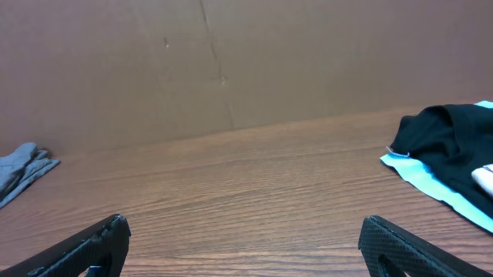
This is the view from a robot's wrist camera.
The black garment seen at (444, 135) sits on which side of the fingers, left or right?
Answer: Right, as far as I can tell.
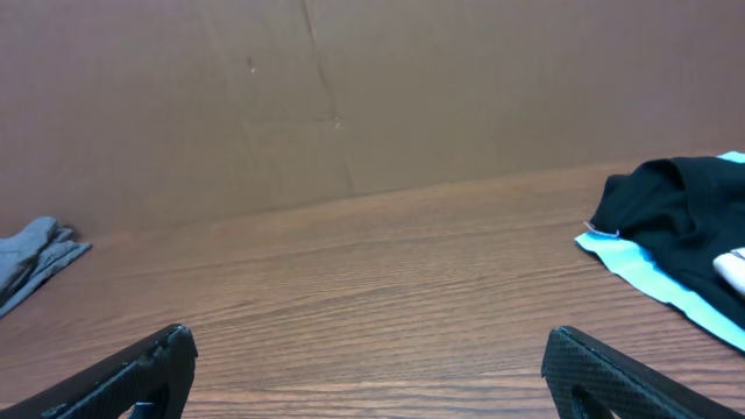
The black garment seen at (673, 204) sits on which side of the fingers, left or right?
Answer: Right, as far as I can tell.
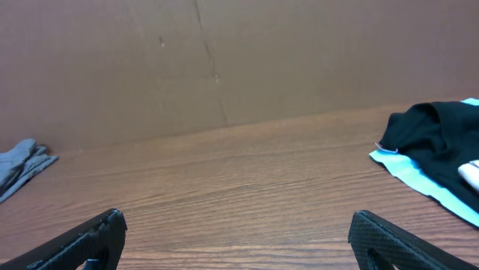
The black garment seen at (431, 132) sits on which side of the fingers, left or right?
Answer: Right, as far as I can tell.
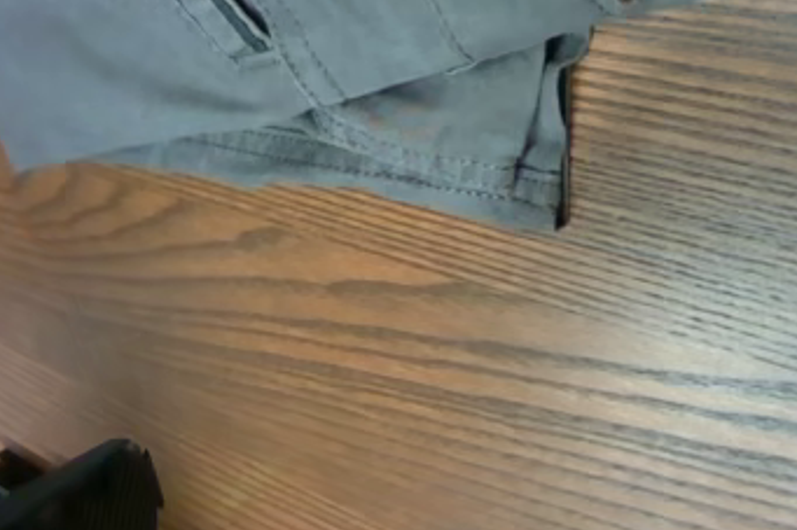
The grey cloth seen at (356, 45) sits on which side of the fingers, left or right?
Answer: Left, as far as I can tell.
